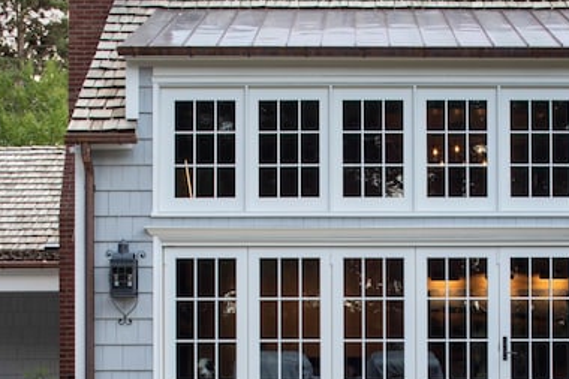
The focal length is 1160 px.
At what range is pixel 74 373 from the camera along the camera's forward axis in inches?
540

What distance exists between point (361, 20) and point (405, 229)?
111 inches

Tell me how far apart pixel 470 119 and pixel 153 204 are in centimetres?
348

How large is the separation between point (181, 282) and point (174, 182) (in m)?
1.06

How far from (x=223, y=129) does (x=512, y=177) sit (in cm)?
312

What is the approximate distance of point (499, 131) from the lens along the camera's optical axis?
12.3 m

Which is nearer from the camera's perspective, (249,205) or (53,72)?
(249,205)

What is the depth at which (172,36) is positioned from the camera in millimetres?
12545

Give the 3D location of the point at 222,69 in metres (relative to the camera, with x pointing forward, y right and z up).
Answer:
(12.42, -0.65, 1.26)

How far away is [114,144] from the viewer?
40.1 ft

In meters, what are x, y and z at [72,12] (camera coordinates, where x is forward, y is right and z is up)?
(14.63, -2.60, 2.17)

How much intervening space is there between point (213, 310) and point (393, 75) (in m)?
3.13

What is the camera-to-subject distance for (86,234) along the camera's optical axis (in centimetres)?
1221

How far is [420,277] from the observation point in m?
12.2

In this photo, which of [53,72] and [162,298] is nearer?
[162,298]

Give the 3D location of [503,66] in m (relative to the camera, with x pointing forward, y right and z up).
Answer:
(12.36, 2.34, 1.31)

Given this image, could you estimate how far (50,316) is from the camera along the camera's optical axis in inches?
716

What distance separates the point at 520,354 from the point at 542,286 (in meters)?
0.75

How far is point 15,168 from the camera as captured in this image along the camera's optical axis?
19.2 m

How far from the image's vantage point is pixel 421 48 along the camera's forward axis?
1209cm
